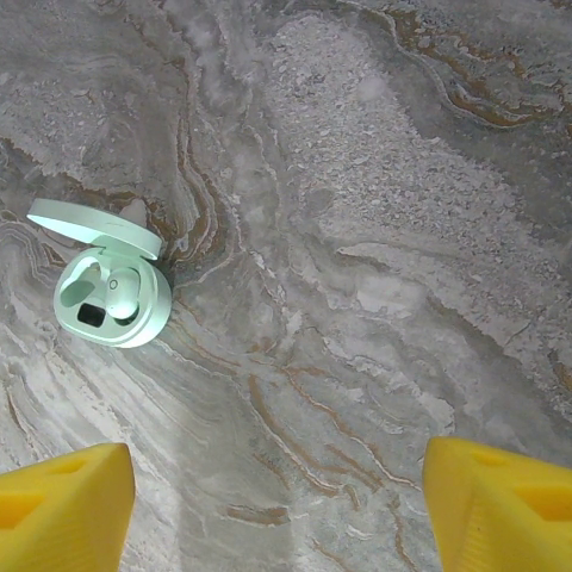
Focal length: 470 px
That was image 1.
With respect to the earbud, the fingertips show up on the right side of the frame.
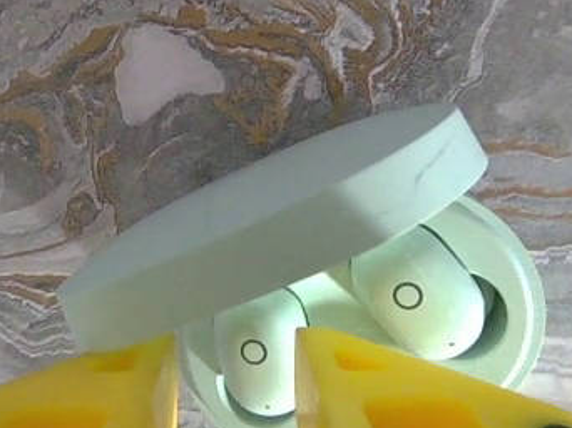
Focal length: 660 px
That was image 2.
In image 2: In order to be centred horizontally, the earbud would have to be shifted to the left.
